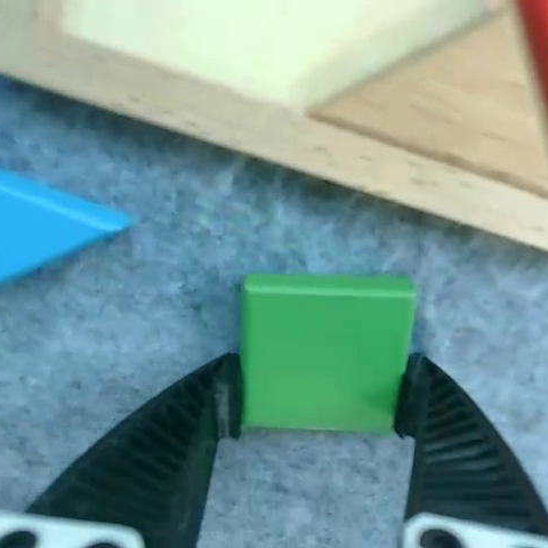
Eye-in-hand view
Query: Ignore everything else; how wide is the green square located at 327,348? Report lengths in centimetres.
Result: 3.4
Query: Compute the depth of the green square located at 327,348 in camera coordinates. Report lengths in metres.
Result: 0.105
